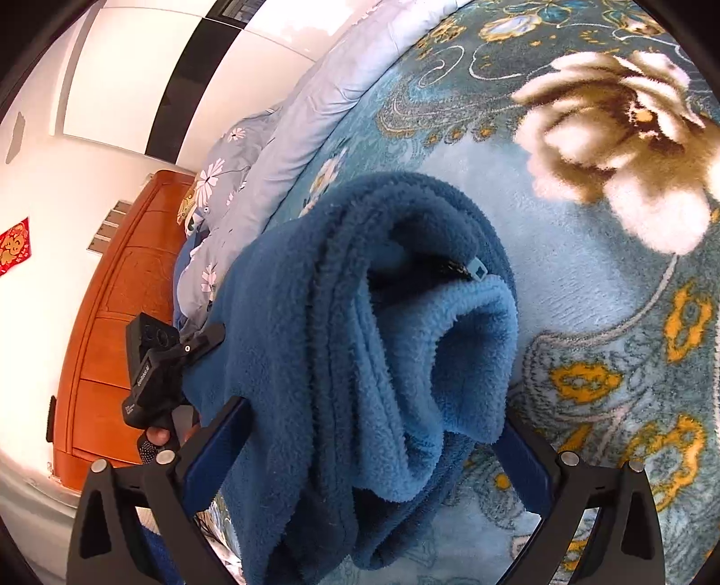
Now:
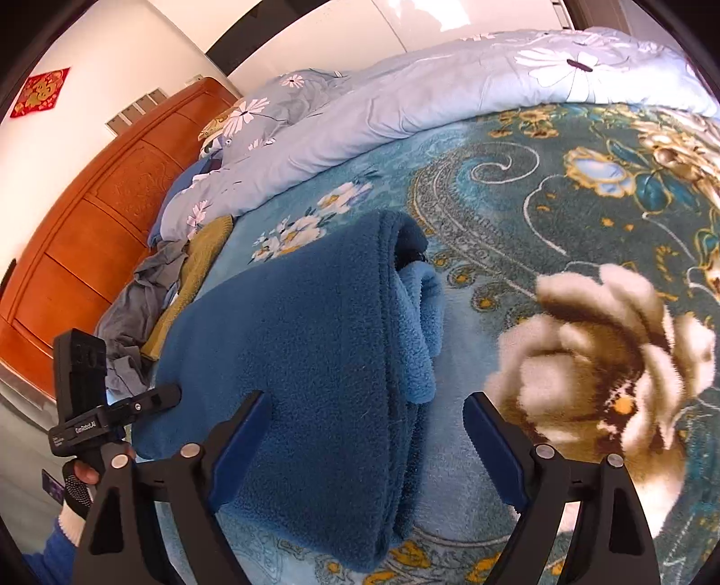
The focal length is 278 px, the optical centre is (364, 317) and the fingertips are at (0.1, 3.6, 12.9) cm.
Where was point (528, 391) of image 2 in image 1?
[566, 149]
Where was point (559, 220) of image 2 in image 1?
[501, 63]
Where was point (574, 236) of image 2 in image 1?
[519, 63]
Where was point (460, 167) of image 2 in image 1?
[408, 89]
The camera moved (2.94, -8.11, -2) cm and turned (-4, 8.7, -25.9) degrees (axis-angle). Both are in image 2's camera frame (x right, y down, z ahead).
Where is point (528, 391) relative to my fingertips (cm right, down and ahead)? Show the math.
Match in image 1: (566, 149)
Lens distortion: too large to triangulate
Depth ≈ 12.6 cm
Right of the camera ≈ 8.7 cm
Down from the camera ≈ 4.0 cm
From the fingertips = (right, down, depth) − fingertips = (8.7, 4.0, 12.6) − (0.1, 3.6, 12.9) = (8.6, 0.4, -0.3) cm
Between the fingers? no
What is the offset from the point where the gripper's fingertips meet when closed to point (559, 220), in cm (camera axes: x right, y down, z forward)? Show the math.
Match in image 1: (501, 63)
Lens distortion: too large to triangulate
Depth ≈ 16.3 cm
Right of the camera ≈ 14.8 cm
Down from the camera ≈ -7.4 cm
From the fingertips = (right, down, depth) − fingertips = (14.8, -7.4, 16.3) − (0.1, 3.6, 12.9) = (14.7, -11.0, 3.4) cm
Between the fingers? no
